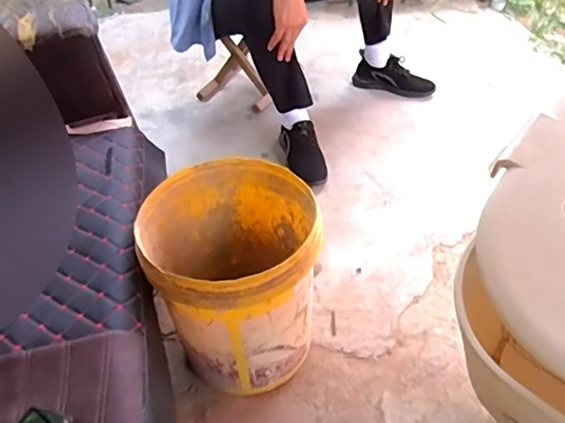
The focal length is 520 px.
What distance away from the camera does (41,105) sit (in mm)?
1296

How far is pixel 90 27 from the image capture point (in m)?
1.10

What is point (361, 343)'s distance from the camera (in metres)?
1.07

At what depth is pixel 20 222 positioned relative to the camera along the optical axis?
59.99 inches

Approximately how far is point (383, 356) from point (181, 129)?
102.3 centimetres

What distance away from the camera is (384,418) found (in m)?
0.95

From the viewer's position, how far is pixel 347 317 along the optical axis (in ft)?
3.67

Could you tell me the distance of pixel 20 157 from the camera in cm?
139.8

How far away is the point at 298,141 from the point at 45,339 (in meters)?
0.90

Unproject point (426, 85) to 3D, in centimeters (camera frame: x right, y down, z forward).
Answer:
(48.3, -42.3, 173.3)

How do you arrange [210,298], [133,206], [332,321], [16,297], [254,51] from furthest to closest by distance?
[16,297]
[254,51]
[332,321]
[133,206]
[210,298]

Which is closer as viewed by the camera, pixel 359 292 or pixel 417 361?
pixel 417 361

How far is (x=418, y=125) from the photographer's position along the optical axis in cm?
164.2

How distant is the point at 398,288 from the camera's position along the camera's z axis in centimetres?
116.2

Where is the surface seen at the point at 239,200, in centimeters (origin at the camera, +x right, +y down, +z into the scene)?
(-8.6, -2.1, 103.0)

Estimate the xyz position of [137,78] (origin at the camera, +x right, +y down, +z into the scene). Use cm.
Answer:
(-56.6, -52.1, 202.1)

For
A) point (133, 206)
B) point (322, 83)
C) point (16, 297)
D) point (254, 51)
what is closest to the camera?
point (133, 206)

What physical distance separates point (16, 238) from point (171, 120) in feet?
2.01

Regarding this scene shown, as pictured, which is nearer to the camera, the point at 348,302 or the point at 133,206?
the point at 133,206

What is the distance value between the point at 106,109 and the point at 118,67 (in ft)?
3.32

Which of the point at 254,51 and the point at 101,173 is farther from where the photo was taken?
the point at 254,51

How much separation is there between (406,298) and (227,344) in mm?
450

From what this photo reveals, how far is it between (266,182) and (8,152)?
0.80 m
